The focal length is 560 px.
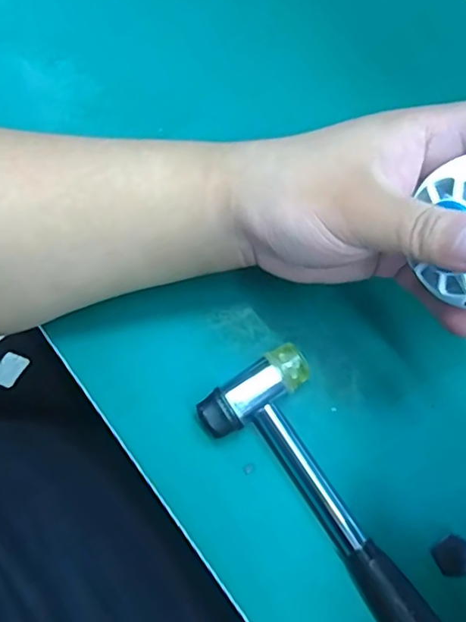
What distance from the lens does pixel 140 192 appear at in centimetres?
25.4

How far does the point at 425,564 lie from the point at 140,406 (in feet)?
0.541

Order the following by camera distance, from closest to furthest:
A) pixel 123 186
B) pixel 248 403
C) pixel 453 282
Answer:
1. pixel 453 282
2. pixel 123 186
3. pixel 248 403

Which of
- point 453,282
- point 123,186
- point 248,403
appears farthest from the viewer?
point 248,403

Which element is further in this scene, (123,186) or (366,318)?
(366,318)

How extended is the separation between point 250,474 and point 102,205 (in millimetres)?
157

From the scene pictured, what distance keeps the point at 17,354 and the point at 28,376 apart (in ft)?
0.076

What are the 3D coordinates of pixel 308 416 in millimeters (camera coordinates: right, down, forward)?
(40, 55, 309)

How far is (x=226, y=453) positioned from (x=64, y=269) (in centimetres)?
12.7

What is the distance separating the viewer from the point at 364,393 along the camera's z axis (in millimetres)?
304

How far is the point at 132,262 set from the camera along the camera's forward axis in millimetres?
272

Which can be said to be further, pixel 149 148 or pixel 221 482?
pixel 221 482

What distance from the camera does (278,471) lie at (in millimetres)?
301

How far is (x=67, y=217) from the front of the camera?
0.836 ft

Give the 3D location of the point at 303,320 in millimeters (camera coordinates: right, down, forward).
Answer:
(39, 4, 313)

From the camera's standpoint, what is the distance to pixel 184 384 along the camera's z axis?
0.314 m

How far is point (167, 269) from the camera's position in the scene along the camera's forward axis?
28.1 centimetres

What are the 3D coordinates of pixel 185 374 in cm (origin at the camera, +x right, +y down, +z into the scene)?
(-2.7, 3.3, 31.5)

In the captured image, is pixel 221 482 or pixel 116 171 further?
pixel 221 482

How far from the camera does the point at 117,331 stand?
1.045 ft

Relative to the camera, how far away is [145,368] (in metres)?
0.316

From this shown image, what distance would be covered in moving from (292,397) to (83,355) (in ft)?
0.386

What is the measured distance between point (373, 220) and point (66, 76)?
247mm
